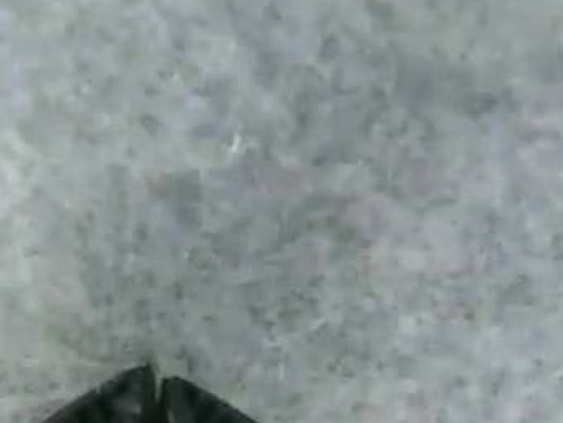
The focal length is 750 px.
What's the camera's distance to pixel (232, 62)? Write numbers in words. Eleven centimetres.
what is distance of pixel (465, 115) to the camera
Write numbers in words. Twelve centimetres.
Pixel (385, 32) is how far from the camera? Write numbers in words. Twelve centimetres.
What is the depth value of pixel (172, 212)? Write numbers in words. Twelve centimetres.
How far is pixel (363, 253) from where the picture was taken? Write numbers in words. Twelve centimetres.
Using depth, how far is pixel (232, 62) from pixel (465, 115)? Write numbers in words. Four centimetres.
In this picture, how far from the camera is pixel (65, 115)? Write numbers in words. Eleven centimetres.
